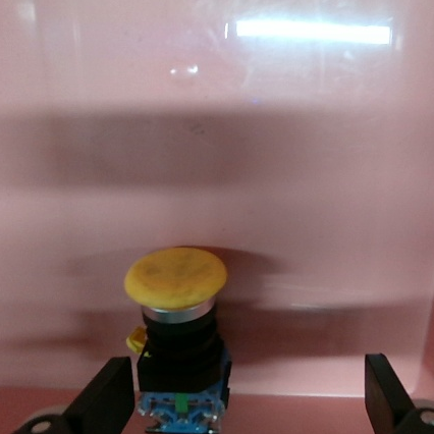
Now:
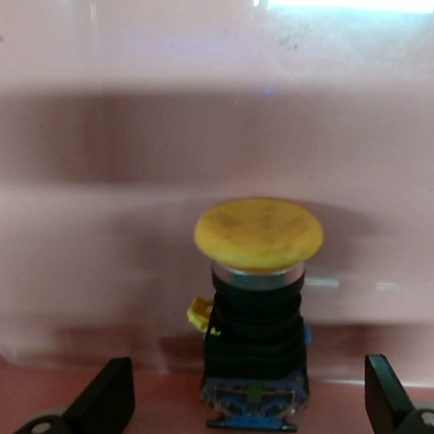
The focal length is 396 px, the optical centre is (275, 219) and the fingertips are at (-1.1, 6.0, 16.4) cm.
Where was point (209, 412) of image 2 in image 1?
[148, 420]
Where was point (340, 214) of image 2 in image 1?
[247, 256]
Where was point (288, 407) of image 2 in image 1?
[211, 414]
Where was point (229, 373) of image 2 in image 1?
[159, 388]
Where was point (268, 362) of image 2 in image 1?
[191, 376]
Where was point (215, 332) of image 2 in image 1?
[148, 355]
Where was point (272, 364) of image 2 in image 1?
[193, 380]
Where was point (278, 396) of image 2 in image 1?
[201, 406]
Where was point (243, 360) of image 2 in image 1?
[171, 375]
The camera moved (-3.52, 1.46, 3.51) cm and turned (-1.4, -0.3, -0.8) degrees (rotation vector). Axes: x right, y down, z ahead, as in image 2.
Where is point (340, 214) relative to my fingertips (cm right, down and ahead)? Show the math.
In image 1: (247, 256)
Lens distortion: small
Without the rotation = (247, 256) rotated by (1.4, 0.3, 0.8) degrees = (249, 246)
Shift in x = 249 - 340 = -91 px
Pixels from centre = 249 - 275 = -26 px
Depth = (focal length × move right - pixels from centre × move ahead) / shift = (396 × (-3.52) - (-26) × 3.51) / (-91) = (-1393.92 - (-91.26)) / (-91) = -1302.66 / (-91) = 14.3 cm
Right of the camera = (x - centre x) × depth / focal length = (340 - 275) × 14.3 / 396 = 2.3 cm
Down from the camera = (y - centre y) × depth / focal length = (214 - 219) × 14.3 / 396 = -0.2 cm
From the fingertips = (right, down, depth) - fingertips = (2.3, -0.2, 14.3) - (-1.1, 6.0, 16.4) = (3.4, -6.2, -2.1) cm
Would closing now pinch that exact spot? no
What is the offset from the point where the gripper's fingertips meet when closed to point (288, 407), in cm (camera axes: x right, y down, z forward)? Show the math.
In image 1: (211, 414)
Lens distortion: small
Without the rotation = (211, 414) rotated by (1.4, 0.3, 0.8) degrees = (211, 401)
Shift in x = 211 - 288 = -77 px
Pixels from centre = 211 - 275 = -64 px
Depth = (focal length × move right - pixels from centre × move ahead) / shift = (396 × (-3.52) - (-64) × 3.51) / (-77) = (-1393.92 - (-224.64)) / (-77) = -1169.28 / (-77) = 15.2 cm
Right of the camera = (x - centre x) × depth / focal length = (288 - 275) × 15.2 / 396 = 0.5 cm
Down from the camera = (y - centre y) × depth / focal length = (407 - 219) × 15.2 / 396 = 7.2 cm
From the fingertips = (right, down, depth) - fingertips = (0.5, 7.2, 15.2) - (-1.1, 6.0, 16.4) = (1.6, 1.2, -1.2) cm
Would closing now pinch that exact spot? maybe
